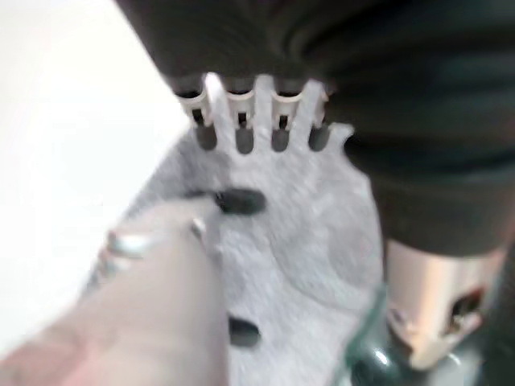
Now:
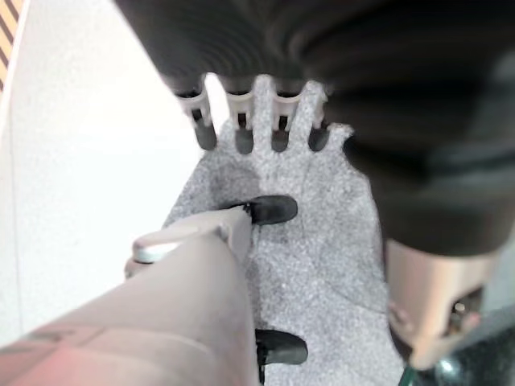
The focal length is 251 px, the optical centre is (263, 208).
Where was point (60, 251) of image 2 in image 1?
[13, 222]
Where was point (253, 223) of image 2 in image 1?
[223, 215]
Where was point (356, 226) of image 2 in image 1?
[317, 226]
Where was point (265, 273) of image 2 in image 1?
[228, 262]
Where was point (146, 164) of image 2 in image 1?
[117, 141]
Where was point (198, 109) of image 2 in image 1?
on the gripper
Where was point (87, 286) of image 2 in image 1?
[40, 261]
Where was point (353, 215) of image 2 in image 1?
[317, 216]
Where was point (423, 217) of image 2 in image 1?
on the gripper
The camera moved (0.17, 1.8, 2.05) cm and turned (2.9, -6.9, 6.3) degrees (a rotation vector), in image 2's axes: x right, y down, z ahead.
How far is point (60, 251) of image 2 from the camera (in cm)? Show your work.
In image 1: (13, 222)
Lens distortion: small
Corrected for the turn = (13, 222) rotated by (-2.9, 6.9, -6.3) degrees = (69, 256)
Parallax in x = 69 - 60 = 9 px, too small to triangulate
Estimated depth ≈ 65.8 cm
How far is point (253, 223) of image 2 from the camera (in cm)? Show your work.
In image 1: (223, 215)
Lens distortion: small
Corrected for the turn = (223, 215) rotated by (-2.9, 6.9, -6.3) degrees = (255, 230)
Parallax in y = 230 - 223 = 7 px, too small to triangulate
Estimated depth ≈ 60.2 cm
